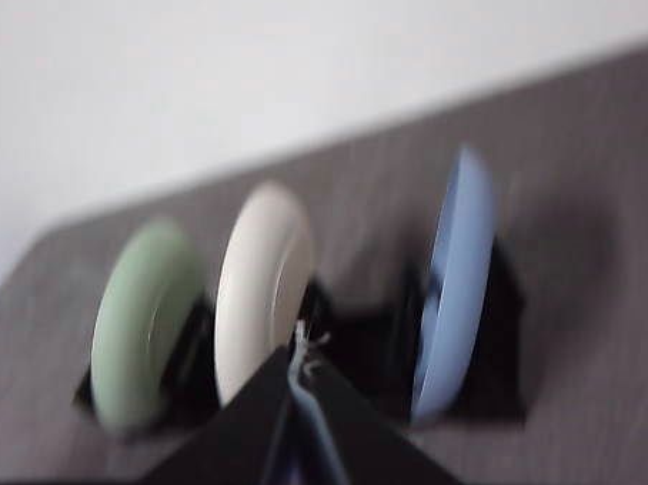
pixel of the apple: not in this picture
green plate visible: yes
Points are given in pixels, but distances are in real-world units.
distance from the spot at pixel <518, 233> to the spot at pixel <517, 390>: 0.161 metres
